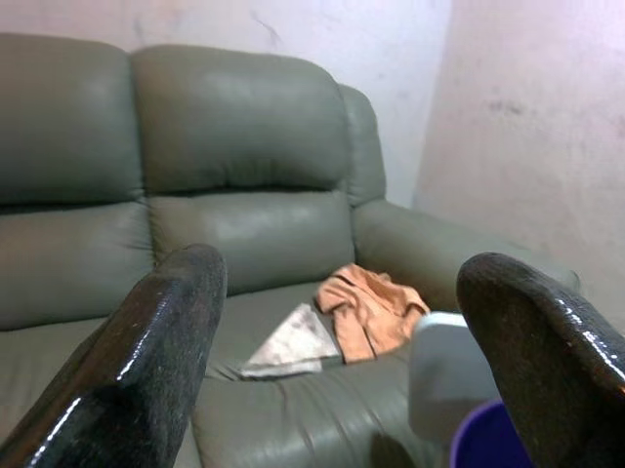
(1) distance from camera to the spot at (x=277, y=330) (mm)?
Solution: 803 millimeters
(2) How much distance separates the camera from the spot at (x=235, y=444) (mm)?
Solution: 547 millimeters
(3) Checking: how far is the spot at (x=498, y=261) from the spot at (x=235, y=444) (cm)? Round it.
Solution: 56 centimeters
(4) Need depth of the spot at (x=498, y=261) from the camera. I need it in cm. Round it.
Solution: 9 centimeters
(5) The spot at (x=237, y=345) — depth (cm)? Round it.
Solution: 76 centimeters
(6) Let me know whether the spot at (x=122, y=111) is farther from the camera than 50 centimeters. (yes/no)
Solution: yes
